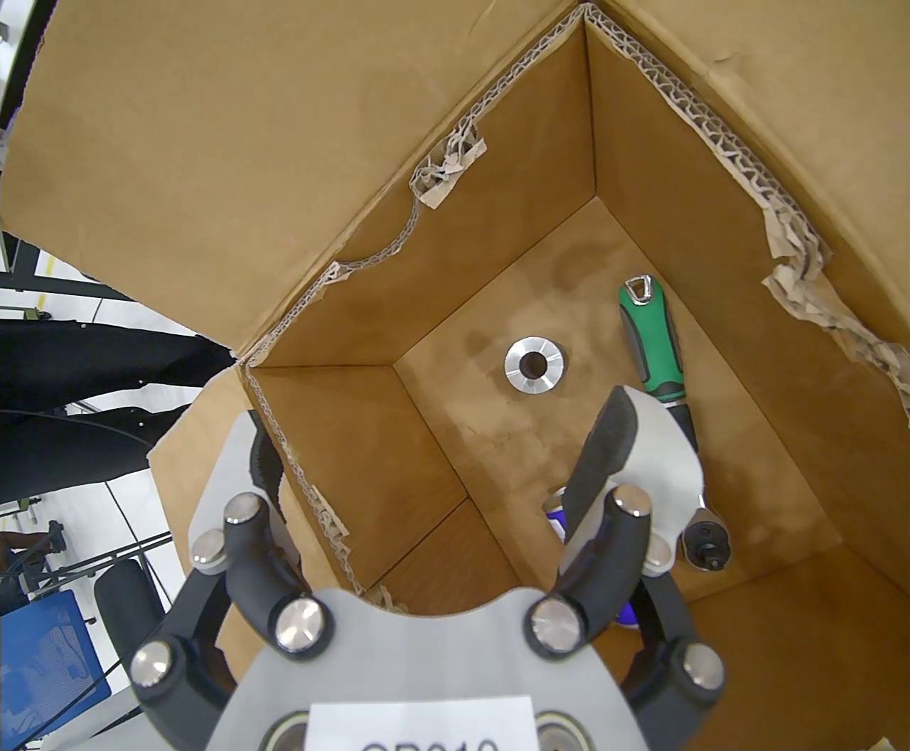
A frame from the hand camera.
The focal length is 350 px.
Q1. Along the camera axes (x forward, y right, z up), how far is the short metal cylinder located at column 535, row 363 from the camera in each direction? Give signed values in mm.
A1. [234, 65, 8]

